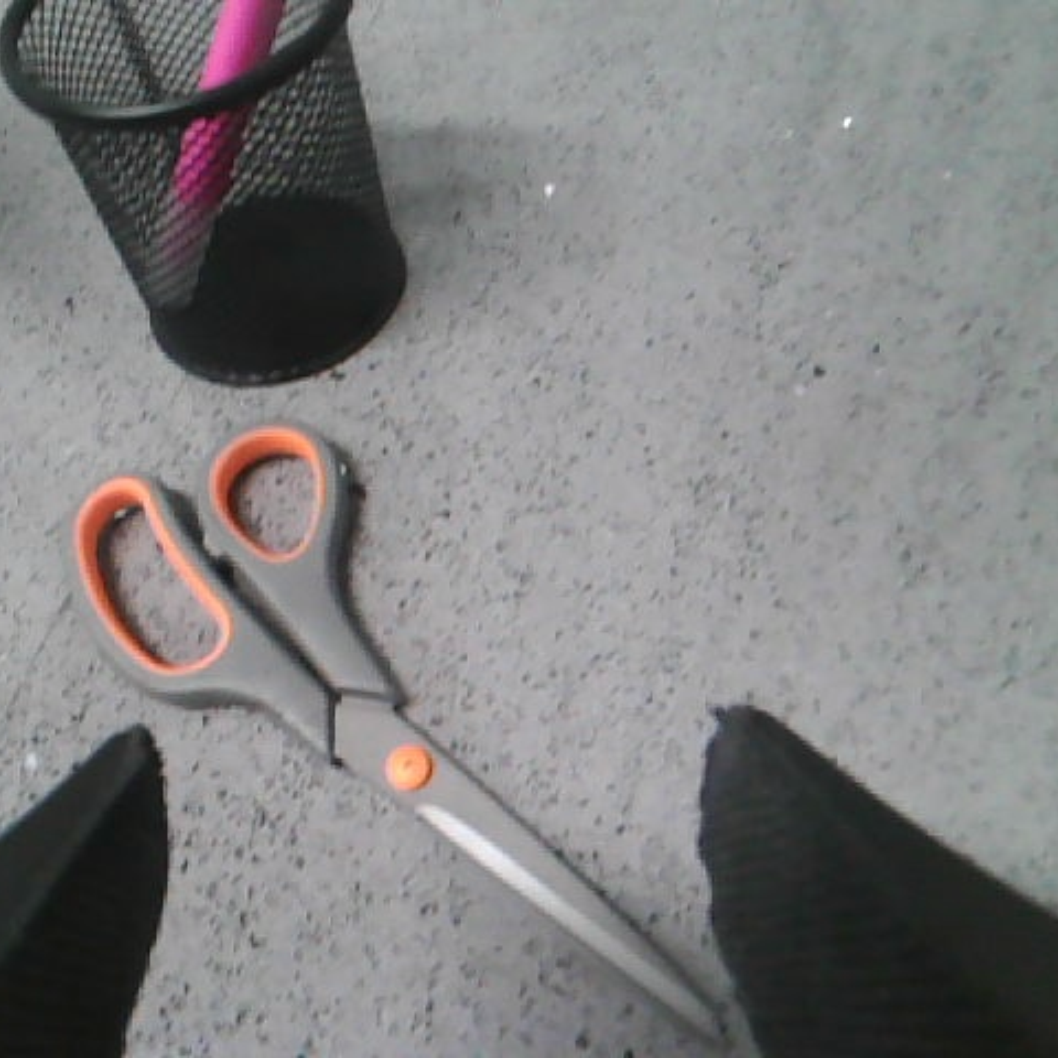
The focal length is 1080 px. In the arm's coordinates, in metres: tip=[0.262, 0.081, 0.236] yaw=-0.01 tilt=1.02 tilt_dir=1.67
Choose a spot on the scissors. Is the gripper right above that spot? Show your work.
Scissors: at (309, 675)
Where the gripper would land: (565, 1038)
Offset right in the image ≈ -0.051 m
Offset up in the image ≈ 0.078 m
Image right, in the arm's axes = (cos(yaw), sin(yaw)) = (cos(-0.01), sin(-0.01)) = (1.000, -0.010)
Image up, in the arm's axes = (-sin(yaw), cos(yaw)) = (0.010, 1.000)
Move = offset right × image right + offset up × image up = -0.051 × (1.000, -0.010) + 0.078 × (0.010, 1.000) = (-0.050, 0.079) m
Target = tip + move = (0.262, 0.081) + (-0.050, 0.079) = (0.212, 0.160) m
Distance to move = √((-0.050)² + 0.079²) = 0.093 m
Lined up (within 0.02 m)? 0.093 ≥ 0.02, so no
